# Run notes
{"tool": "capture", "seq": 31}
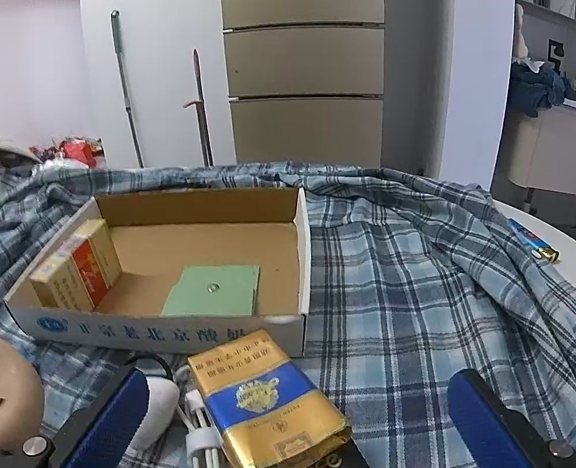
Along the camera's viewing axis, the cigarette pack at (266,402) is 16.0 cm out.
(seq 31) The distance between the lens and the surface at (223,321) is 21.1 cm.
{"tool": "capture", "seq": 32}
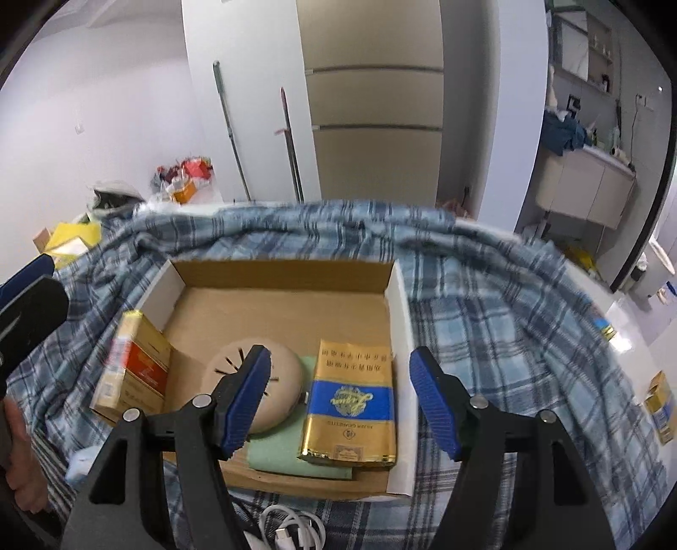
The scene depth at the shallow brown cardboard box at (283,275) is 24.3 cm.
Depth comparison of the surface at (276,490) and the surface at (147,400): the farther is the surface at (147,400).
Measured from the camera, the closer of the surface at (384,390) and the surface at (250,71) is the surface at (384,390).
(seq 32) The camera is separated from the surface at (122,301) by 25.0 cm.
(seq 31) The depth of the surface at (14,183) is 45.0 cm.
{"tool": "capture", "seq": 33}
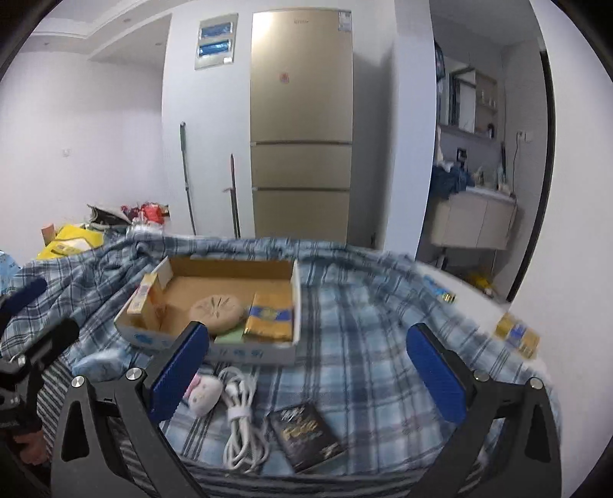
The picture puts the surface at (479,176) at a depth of 146.2 cm.
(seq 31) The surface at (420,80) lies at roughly 144.6 cm from the camera.
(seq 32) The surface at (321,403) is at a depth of 14.9 cm.
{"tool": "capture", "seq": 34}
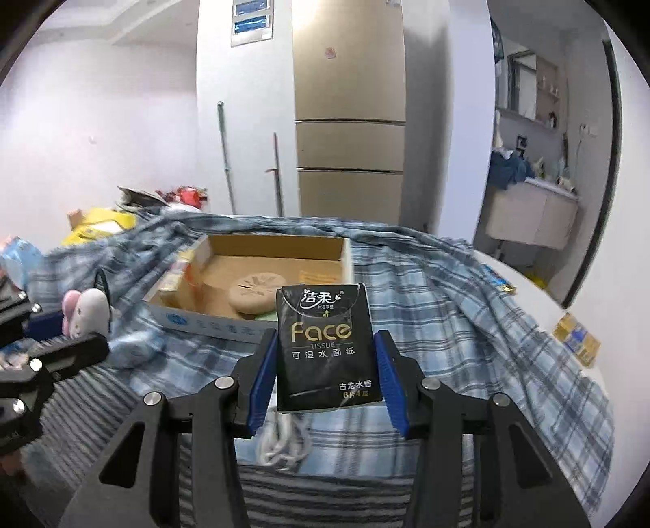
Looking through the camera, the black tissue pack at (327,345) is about 11.0 cm away.
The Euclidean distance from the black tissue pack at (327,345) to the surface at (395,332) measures 18.2 cm.
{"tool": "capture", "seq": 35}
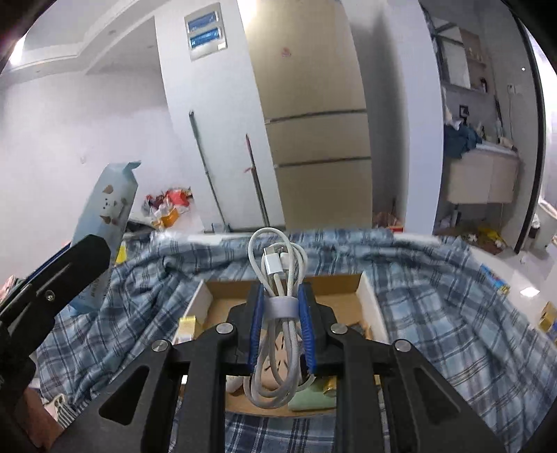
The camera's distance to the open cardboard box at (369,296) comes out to 24.1 cm.
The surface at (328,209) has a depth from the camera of 117.8 cm.
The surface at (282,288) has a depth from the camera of 12.0 cm.
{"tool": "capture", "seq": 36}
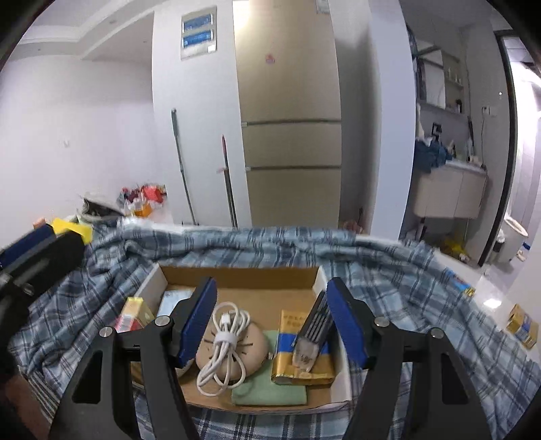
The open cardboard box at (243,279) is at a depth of 28.1 cm.
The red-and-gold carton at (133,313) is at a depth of 17.4 cm.
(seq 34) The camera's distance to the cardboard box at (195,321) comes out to 24.2 cm.
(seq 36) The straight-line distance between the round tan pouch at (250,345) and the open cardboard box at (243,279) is 10.8 cm.
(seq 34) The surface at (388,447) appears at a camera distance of 16.0 cm.
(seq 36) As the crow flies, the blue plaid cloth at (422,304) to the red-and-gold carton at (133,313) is 35.4 cm.
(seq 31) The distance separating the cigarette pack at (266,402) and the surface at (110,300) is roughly 18.9 cm.
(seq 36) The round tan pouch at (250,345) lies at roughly 18.5 cm from the camera.
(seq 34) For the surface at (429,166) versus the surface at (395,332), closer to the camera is the surface at (395,332).
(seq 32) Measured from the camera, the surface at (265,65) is 106.4 cm away.
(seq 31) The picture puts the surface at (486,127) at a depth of 116.0 cm.
